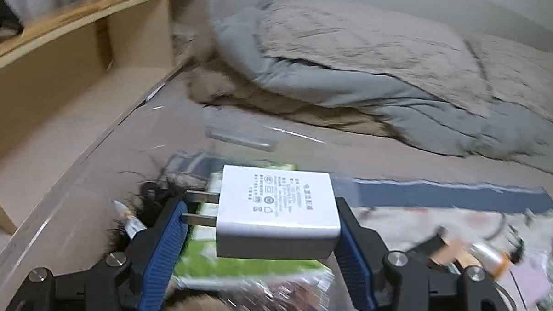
The breadth of the white charger at (275, 211) is about 2 inches.
The white charger at (275, 211) has a depth from the camera of 4 inches.
